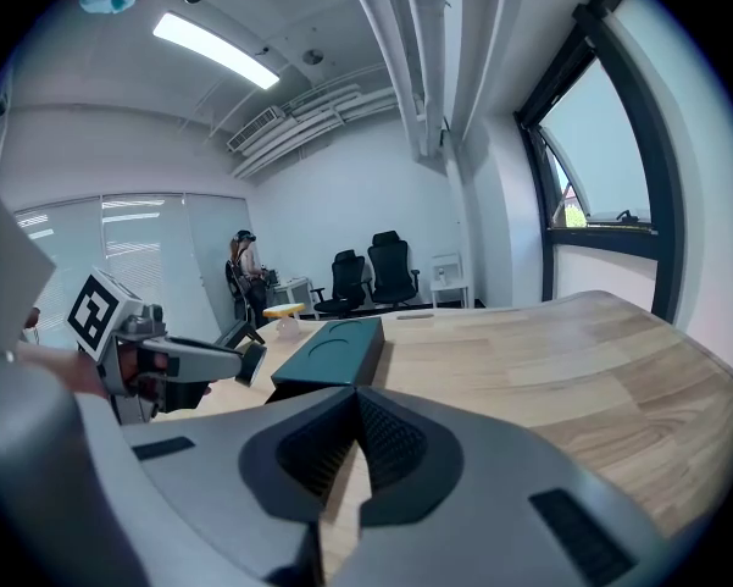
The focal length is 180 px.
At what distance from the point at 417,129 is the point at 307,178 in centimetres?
178.4

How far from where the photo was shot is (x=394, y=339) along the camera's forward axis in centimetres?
46.7

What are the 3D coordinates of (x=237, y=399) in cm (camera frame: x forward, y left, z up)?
(31.6, 28.2, -23.3)

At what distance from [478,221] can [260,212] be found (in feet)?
11.032

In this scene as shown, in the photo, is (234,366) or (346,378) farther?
(346,378)

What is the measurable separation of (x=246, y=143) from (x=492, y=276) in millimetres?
3517

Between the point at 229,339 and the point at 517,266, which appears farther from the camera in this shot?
the point at 517,266

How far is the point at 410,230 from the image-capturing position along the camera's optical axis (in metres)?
2.316

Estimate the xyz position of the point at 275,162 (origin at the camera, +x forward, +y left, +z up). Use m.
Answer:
(2.573, 1.546, 2.259)

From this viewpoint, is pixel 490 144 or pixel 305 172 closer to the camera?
pixel 490 144

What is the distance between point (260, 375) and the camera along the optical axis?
15.98 inches

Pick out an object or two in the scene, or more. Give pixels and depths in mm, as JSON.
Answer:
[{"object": "person", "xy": [246, 266], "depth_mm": 2124}]

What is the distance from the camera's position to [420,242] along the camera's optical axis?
2.324 meters

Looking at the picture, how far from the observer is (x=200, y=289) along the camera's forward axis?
199.4cm

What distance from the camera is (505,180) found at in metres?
0.996

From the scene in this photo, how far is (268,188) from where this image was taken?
8.888ft

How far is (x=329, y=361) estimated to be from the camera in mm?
295

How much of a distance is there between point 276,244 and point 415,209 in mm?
2301
